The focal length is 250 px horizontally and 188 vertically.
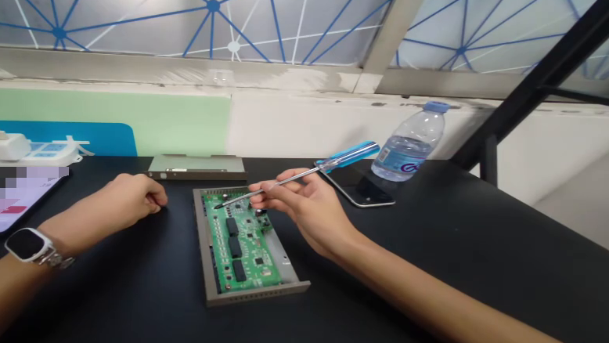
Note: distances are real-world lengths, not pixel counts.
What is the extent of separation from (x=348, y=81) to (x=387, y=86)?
166mm

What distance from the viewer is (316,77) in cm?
50.6

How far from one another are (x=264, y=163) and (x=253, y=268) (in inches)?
11.38

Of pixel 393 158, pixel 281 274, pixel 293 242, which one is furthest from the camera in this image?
pixel 393 158

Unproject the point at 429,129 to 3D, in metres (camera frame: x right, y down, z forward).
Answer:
(0.196, -0.097, 0.482)

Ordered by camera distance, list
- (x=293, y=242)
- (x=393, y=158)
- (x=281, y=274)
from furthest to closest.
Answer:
(x=393, y=158)
(x=293, y=242)
(x=281, y=274)

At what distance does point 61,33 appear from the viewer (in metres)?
0.274

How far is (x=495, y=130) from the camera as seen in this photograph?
0.648 meters

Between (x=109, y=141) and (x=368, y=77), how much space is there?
564 mm

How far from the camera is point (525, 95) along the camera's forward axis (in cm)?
58.2

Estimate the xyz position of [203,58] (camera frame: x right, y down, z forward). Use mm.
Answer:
(-181, -283, 399)

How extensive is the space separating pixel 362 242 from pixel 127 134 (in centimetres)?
43.6

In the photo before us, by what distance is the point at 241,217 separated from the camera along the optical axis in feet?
1.147

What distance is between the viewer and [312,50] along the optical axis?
1.535ft

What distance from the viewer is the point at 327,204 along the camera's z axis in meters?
0.297

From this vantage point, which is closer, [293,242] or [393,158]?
[293,242]

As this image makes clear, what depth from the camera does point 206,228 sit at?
29.6cm

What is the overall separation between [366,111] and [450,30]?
0.985 feet

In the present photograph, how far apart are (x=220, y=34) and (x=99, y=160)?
39.6cm

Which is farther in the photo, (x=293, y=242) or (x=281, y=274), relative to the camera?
(x=293, y=242)

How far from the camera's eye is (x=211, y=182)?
1.317 feet

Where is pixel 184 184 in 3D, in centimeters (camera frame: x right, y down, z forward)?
(-19.6, 3.1, 38.3)
